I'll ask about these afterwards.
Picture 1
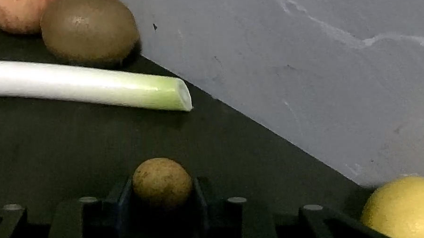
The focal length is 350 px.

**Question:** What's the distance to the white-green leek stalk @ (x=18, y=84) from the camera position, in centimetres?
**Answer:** 19.7 cm

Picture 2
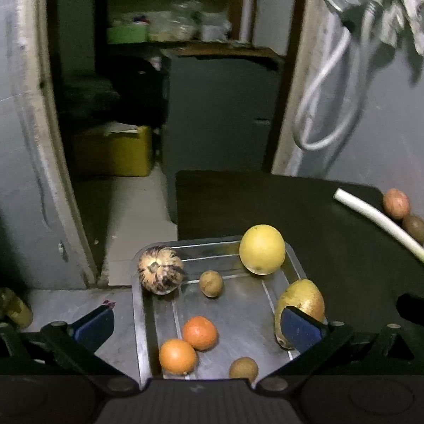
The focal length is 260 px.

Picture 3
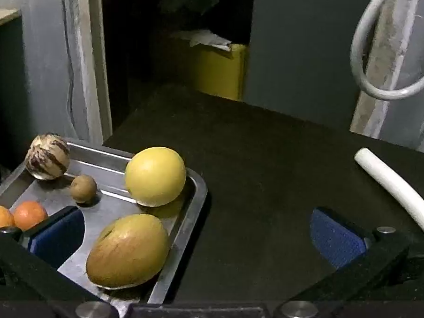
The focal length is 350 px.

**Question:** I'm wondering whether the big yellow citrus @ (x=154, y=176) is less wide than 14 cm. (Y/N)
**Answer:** Y

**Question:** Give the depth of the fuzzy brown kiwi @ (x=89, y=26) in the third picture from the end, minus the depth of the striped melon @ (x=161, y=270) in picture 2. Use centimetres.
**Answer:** -5.9 cm

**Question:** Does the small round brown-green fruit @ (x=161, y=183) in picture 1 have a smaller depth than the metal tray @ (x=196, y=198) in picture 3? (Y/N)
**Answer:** Y

